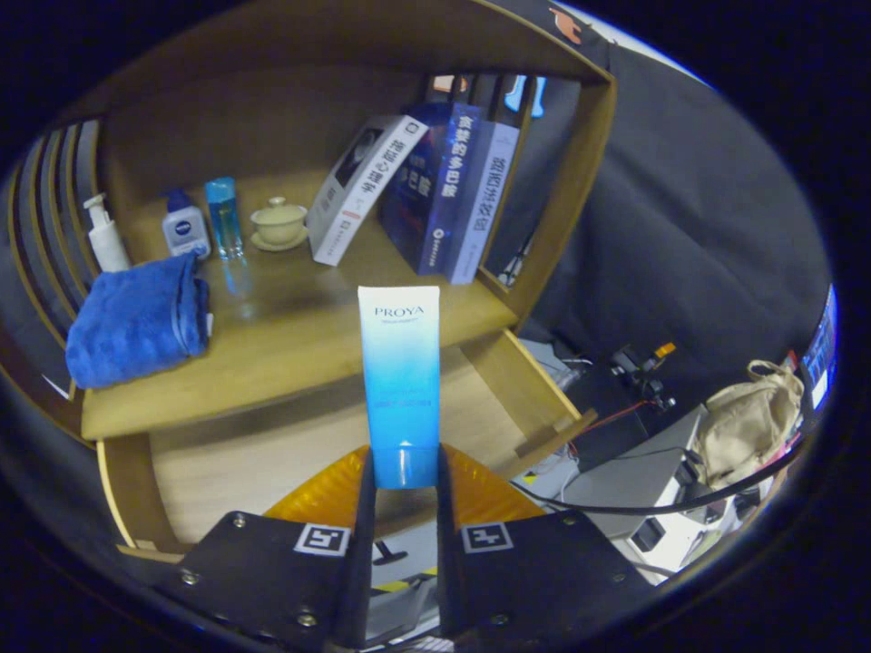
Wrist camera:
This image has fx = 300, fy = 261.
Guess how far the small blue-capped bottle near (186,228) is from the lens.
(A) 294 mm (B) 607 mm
(A)
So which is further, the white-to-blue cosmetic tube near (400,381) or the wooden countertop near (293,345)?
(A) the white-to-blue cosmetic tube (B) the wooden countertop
(B)
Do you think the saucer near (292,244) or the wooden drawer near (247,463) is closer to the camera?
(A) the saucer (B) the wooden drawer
(B)
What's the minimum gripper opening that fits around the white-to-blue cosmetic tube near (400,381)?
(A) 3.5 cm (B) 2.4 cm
(A)
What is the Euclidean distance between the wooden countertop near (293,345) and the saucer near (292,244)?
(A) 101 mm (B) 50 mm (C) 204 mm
(C)
